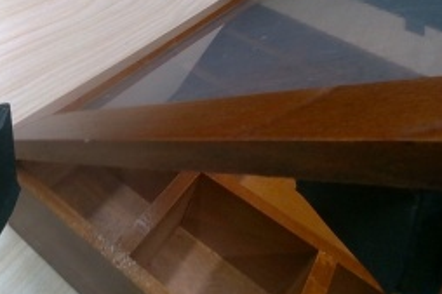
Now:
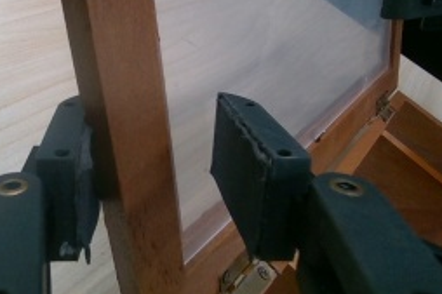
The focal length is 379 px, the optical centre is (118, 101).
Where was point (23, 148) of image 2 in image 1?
out of view
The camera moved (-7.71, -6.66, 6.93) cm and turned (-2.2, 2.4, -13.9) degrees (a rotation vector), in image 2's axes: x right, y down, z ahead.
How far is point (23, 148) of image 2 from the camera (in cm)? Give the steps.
In image 1: out of view, so can't triangulate
Depth by eye ≈ 19.2 cm
